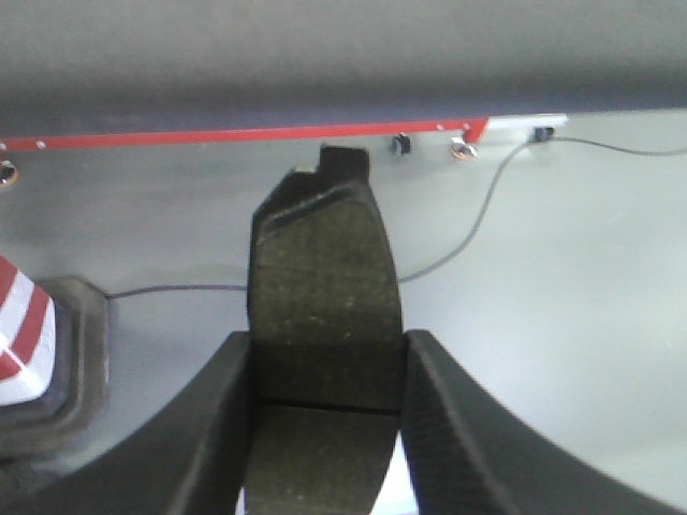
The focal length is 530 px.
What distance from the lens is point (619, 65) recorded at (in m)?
0.626

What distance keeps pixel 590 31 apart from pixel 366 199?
24.84 inches

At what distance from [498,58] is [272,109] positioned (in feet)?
0.850

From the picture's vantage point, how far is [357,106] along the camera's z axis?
561 mm

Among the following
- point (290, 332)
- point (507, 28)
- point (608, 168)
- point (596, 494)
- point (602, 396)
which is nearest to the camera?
point (596, 494)

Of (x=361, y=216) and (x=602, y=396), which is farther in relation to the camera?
(x=602, y=396)

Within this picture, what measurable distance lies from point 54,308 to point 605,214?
4.860 feet

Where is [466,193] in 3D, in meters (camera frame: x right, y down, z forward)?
(0.404, -0.121, 1.559)

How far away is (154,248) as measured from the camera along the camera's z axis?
1313mm

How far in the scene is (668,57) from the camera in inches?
25.15

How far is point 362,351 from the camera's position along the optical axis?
12.6 centimetres

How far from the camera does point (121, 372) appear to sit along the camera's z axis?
44.06 inches

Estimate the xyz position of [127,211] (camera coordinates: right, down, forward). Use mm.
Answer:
(-521, -59, 1370)

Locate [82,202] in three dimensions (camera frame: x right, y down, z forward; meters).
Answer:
(-0.636, -0.084, 1.370)

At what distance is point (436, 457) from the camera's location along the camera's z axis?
0.096 meters

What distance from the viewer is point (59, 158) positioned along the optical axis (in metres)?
1.449

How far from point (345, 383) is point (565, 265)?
1.467 meters

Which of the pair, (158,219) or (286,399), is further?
(158,219)

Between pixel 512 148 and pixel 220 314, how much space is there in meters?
1.071

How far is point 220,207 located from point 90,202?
1.074ft

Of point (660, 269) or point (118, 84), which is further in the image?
point (660, 269)

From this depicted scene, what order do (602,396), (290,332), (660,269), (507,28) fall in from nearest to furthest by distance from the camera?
(290,332), (507,28), (602,396), (660,269)

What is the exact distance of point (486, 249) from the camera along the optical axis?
4.744 feet
